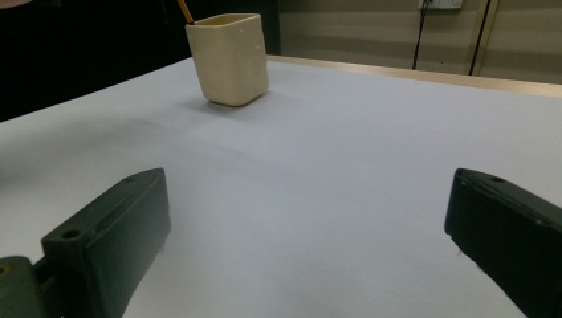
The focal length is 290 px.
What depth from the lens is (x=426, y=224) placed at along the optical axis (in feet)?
0.658

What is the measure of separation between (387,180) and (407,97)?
17.8 centimetres

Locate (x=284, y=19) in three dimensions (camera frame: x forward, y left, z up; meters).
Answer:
(1.702, -0.023, 0.826)

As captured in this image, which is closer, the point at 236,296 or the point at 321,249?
the point at 236,296

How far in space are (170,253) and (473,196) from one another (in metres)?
0.195

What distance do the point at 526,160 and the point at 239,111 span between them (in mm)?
316

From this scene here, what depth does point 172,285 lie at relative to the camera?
0.186 m

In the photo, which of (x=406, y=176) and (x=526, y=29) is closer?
(x=406, y=176)

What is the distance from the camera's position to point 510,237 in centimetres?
6.6

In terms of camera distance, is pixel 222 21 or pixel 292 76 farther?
pixel 292 76

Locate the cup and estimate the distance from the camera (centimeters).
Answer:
[228,58], 36.5 centimeters

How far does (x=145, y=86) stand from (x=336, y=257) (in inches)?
19.88

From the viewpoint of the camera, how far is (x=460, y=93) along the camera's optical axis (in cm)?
36.4

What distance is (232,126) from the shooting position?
363 millimetres

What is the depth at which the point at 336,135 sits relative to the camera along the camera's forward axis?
0.315 metres

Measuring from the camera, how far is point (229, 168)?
11.28 inches

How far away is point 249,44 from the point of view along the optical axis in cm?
37.7

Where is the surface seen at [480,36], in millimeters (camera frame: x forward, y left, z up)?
(1206, -845, 516)
